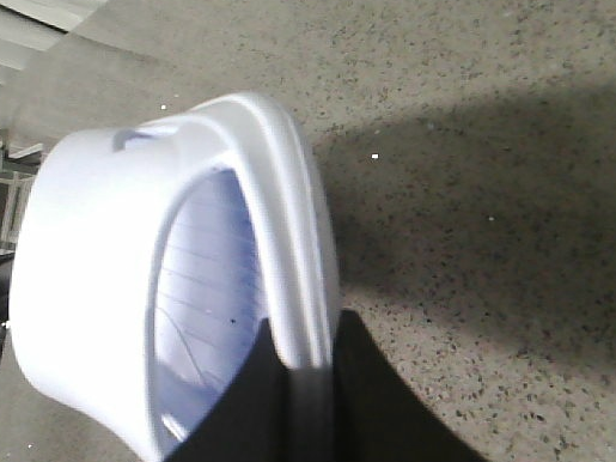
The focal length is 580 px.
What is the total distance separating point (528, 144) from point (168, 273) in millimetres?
167

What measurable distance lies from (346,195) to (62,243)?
213 millimetres

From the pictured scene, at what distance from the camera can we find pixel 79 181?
15.3 cm

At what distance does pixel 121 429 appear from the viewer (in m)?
0.134

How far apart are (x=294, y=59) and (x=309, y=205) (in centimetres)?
32.8

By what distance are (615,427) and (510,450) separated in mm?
44

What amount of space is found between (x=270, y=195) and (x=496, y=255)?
0.583 ft

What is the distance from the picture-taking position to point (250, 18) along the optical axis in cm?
47.3

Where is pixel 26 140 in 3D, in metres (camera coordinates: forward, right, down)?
(0.998, -0.477, -0.154)

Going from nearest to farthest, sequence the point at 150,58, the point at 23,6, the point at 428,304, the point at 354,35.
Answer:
the point at 428,304
the point at 354,35
the point at 150,58
the point at 23,6

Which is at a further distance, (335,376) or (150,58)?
(150,58)

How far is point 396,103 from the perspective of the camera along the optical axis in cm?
32.4

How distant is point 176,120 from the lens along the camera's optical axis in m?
0.142

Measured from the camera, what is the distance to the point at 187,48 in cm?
55.9

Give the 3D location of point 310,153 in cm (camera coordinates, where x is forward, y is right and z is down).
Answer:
(11.4, 0.0, -1.5)

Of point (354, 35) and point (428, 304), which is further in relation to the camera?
point (354, 35)

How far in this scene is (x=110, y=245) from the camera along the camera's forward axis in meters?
0.135

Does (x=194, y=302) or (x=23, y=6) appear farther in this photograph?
(x=23, y=6)

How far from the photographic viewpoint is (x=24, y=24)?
0.925 metres

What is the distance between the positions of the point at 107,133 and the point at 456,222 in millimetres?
172

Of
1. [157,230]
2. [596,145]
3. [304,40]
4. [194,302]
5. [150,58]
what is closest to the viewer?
[157,230]

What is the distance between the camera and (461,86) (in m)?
0.290

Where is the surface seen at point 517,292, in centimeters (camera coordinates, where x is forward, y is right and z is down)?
(24.7, 8.8, 2.6)
